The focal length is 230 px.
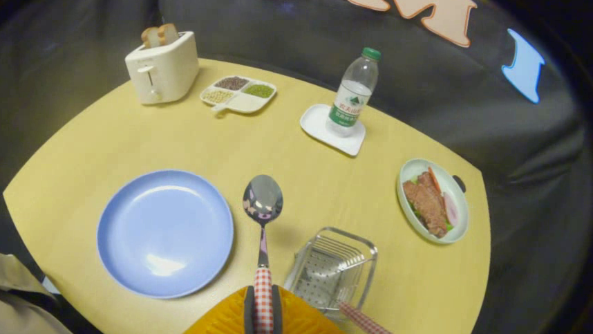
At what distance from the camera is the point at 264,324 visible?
89mm

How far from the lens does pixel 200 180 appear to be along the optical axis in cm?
31.8

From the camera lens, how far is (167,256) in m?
0.25

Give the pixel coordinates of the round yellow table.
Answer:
(110, 143)

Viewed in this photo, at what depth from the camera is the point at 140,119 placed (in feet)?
1.38

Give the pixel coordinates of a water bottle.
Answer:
(353,93)

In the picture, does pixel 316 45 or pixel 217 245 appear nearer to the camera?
pixel 217 245

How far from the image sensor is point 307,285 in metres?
0.27

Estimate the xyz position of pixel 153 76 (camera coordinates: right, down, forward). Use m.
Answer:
(-0.292, -0.242, 0.382)

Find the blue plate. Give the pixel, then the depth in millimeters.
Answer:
(165,233), 270 millimeters

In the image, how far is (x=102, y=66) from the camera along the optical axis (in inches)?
21.27

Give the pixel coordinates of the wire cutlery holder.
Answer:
[332, 271]

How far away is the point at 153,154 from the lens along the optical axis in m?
0.36

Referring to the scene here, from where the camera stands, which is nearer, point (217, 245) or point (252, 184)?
point (252, 184)

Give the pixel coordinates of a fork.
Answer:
[369, 326]

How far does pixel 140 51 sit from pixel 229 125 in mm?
303

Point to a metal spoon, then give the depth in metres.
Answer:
(262, 201), 0.196 metres

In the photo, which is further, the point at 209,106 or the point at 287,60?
the point at 287,60

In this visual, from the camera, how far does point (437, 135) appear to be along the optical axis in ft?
2.06

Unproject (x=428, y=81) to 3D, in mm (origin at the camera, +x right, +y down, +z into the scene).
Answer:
(386, -298, 525)

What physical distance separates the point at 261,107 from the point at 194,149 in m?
0.20

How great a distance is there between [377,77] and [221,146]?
1.064 feet

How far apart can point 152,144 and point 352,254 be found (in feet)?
1.36
